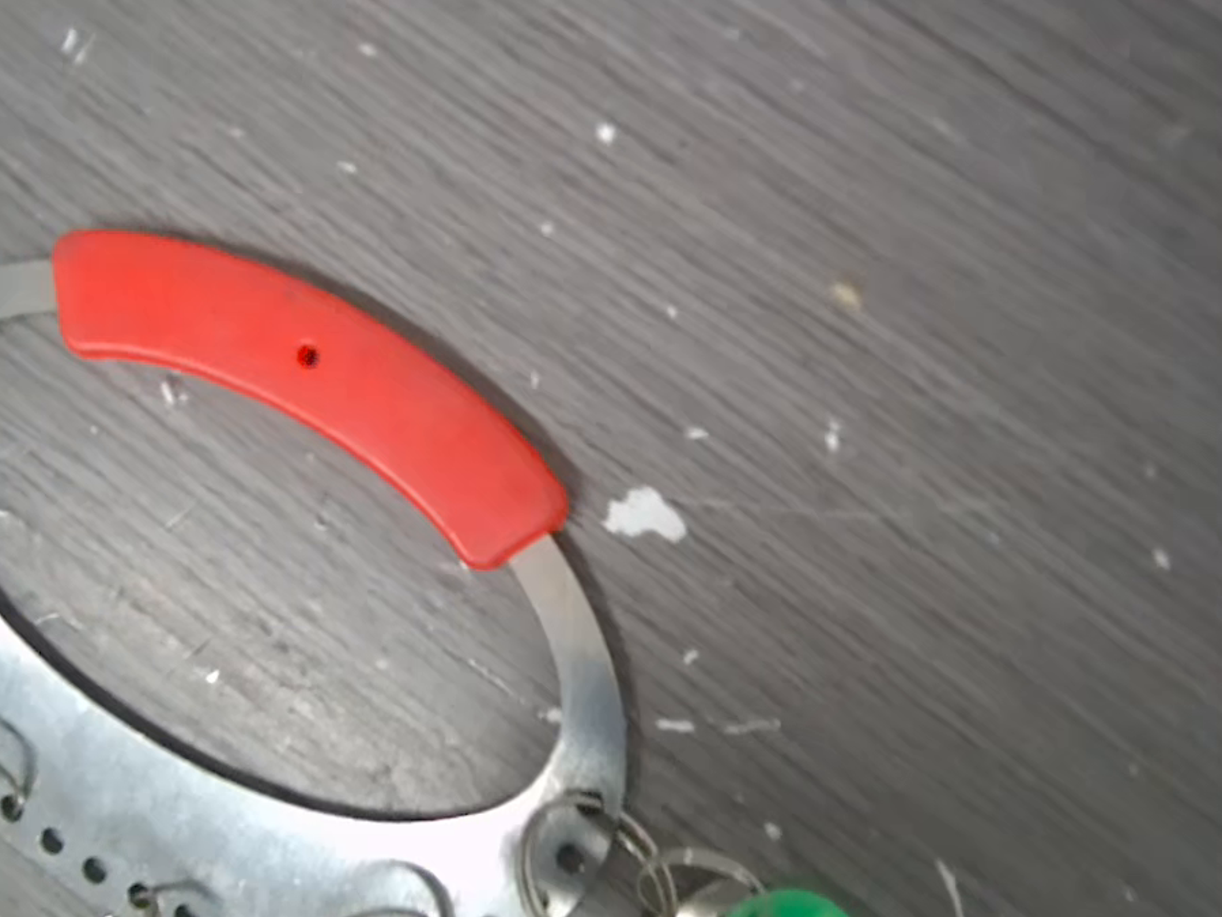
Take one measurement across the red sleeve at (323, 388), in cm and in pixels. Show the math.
Real size ≈ 8.3 cm
Edge pixels: (58, 245), (565, 520)
Size in the image = √((565 − 58)² + (520 − 245)²) = 577 px
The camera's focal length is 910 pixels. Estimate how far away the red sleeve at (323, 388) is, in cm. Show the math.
Distance = focal length × real size / size in the image = 910 × 8.3 / 577 = 13.1 cm
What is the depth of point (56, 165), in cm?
13.6
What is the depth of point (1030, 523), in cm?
12.3
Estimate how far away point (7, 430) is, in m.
0.141
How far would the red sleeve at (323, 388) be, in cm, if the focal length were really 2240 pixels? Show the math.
Distance = focal length × real size / size in the image = 2240 × 8.3 / 577 = 32.2 cm
